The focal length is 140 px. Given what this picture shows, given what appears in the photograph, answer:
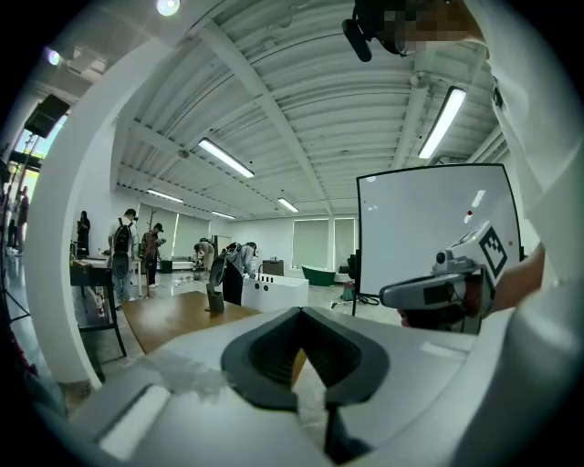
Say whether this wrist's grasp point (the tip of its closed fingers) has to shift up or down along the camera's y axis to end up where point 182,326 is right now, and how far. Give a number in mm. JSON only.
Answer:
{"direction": "down", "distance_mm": 353}

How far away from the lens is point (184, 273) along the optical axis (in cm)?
428.6

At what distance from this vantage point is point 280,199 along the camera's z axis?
356.6 cm

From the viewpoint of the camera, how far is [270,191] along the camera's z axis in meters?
3.844

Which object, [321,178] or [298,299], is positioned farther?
[321,178]

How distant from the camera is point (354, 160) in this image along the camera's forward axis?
233.0 centimetres

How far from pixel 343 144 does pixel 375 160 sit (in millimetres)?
779

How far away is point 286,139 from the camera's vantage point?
1.740m

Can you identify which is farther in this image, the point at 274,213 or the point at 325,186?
the point at 274,213

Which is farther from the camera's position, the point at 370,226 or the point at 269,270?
the point at 269,270

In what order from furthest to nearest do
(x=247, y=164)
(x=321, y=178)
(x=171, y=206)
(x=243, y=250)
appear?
(x=171, y=206), (x=321, y=178), (x=247, y=164), (x=243, y=250)

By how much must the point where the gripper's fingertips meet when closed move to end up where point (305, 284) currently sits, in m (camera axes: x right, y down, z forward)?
(0.187, 0.880, 2.448)

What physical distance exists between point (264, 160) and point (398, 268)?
2.748 metres

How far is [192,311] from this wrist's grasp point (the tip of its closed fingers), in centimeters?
84.9

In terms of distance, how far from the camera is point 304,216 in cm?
489.3

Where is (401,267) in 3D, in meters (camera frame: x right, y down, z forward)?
(0.697, 0.210, 0.757)

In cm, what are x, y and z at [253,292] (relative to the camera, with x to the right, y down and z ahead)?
(-77.9, 106.0, 240.6)

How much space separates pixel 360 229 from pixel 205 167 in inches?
120.38

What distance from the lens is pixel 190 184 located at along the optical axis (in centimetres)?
326.9

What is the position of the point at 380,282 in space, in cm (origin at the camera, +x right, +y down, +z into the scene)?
(57.4, 31.7, 82.2)

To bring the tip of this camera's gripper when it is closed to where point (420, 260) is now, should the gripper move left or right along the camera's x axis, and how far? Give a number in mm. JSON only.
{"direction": "right", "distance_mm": 792}

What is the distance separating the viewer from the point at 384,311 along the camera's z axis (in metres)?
2.189

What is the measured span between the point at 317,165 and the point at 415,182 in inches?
86.45

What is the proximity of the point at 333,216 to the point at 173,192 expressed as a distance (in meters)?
5.463

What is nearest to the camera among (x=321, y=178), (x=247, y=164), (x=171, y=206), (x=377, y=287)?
(x=377, y=287)

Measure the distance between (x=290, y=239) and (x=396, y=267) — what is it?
4152 millimetres

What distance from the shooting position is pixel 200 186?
3421 mm
